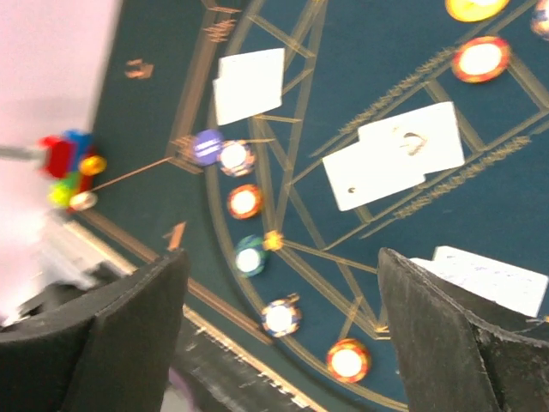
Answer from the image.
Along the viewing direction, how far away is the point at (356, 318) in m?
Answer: Approx. 0.399 m
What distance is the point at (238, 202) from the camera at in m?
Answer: Approx. 0.466 m
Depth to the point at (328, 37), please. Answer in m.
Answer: Approx. 0.419 m
